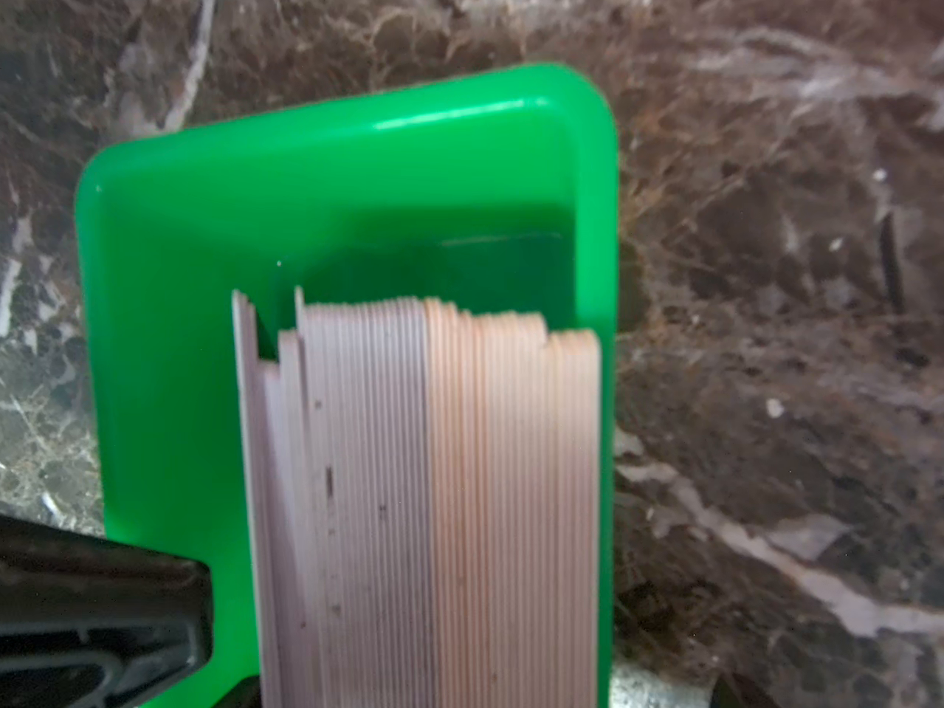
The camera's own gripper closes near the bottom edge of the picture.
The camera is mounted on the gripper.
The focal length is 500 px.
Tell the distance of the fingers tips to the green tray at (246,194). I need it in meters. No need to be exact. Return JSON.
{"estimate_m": 0.10}
